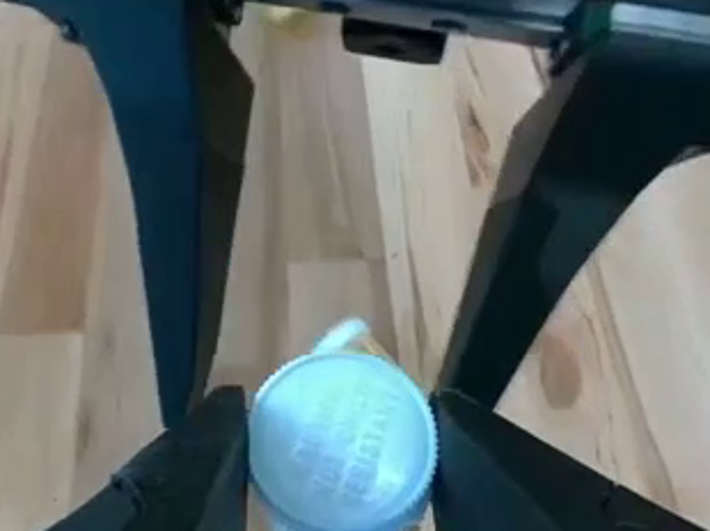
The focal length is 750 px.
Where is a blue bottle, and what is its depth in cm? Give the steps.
Pixel: (337, 468)
Edge pixels: (268, 526), (422, 392)
Apparent size = sqrt((422 - 268)^2 + (526 - 392)^2) = 204 px
Physical size: about 2.5 cm
Distance = focal length * physical size / apparent size = 750 * 2.5 / 204 = 9.2 cm
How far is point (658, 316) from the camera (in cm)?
31.1
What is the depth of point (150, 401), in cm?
29.4
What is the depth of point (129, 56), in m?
0.110
